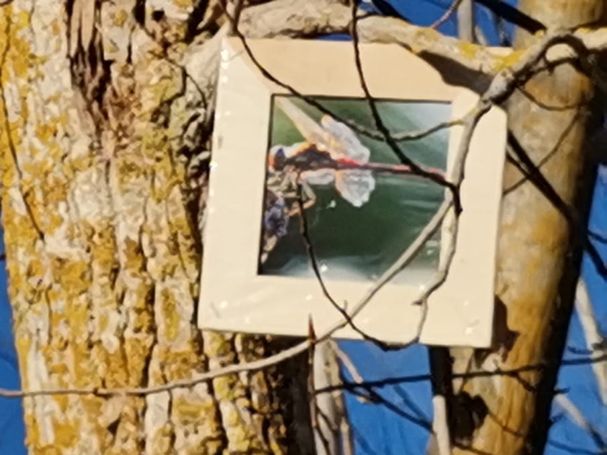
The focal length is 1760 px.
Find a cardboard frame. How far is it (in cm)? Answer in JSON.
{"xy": [246, 200], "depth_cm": 153.3}
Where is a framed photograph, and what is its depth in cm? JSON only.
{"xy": [348, 198], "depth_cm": 152.7}
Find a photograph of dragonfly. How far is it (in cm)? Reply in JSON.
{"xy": [351, 188], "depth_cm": 152.5}
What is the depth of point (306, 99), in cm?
151.1
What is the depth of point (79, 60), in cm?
166.8
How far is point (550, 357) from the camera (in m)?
1.952
